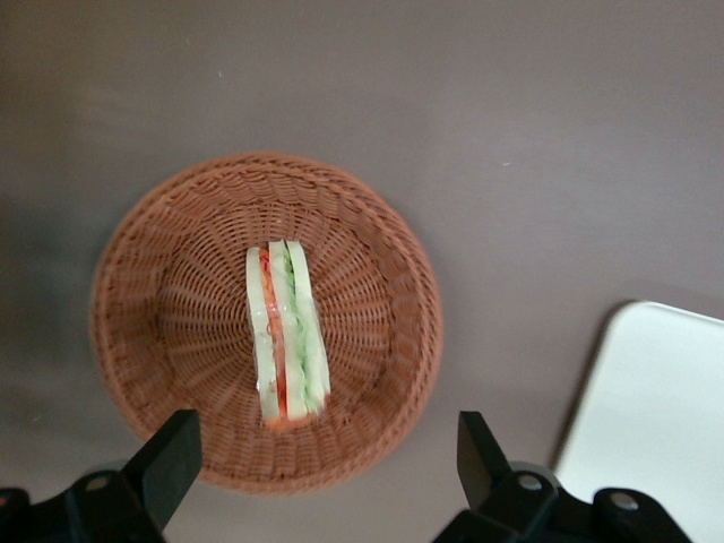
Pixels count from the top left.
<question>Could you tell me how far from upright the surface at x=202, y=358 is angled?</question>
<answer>roughly 87 degrees</answer>
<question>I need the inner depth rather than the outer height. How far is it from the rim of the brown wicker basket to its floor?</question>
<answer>roughly 0.042 m</answer>
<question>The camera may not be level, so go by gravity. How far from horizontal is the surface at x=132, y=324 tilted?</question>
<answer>roughly 62 degrees</answer>
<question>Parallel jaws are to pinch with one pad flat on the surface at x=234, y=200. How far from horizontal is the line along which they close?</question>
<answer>roughly 43 degrees</answer>
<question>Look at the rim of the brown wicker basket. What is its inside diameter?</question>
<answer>roughly 0.271 m</answer>
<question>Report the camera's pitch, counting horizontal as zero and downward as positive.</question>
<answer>roughly 82 degrees</answer>
